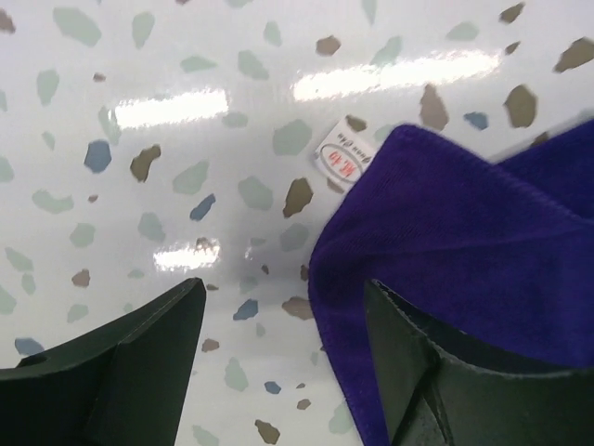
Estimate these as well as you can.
Gripper pointing at the white care label at 343,155 with under 15mm of offset from its axis?
Answer:
No
Would the hand remain short of the white care label at 343,155 following a 42mm forward move along its axis?
Answer:
Yes
How far ahead of the fingertips, along the approach axis, is the purple towel at 484,243? Reply in plain English.
Answer:
Roughly 29mm.
How far laterally do the gripper fingers have to travel to be aligned with the purple towel at 484,243? Reply in plain English.
Answer:
Best guess: 97mm right.
